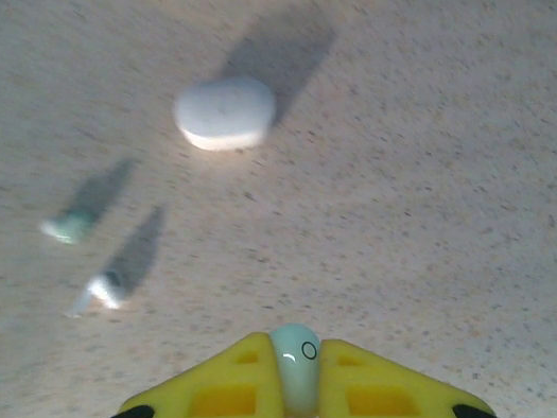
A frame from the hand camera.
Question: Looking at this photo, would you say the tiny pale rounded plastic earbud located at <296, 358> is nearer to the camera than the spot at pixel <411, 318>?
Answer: yes

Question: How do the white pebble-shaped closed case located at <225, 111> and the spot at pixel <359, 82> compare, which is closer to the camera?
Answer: the white pebble-shaped closed case located at <225, 111>

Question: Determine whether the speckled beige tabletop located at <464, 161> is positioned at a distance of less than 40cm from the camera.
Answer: yes

